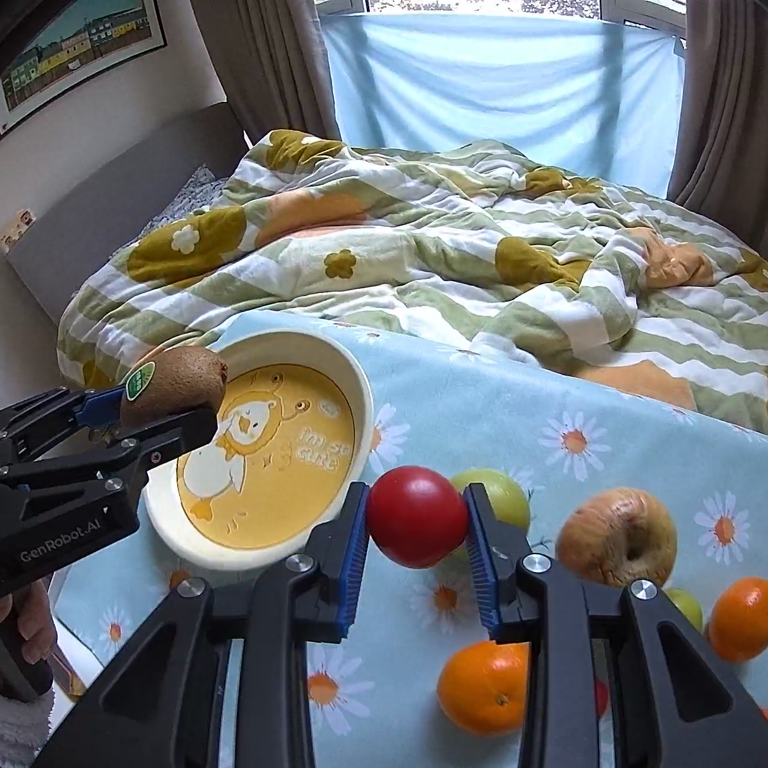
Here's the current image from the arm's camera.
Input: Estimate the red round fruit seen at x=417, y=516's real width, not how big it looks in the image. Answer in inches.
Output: Approximately 1.1 inches.
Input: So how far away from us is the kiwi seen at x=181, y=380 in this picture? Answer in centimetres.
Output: Approximately 13.8 centimetres.
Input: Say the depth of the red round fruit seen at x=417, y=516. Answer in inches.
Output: Approximately 3.9 inches.
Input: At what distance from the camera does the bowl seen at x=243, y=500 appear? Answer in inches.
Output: Approximately 9.5 inches.
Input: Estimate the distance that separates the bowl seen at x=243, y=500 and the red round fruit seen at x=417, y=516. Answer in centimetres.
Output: Approximately 19.5 centimetres.
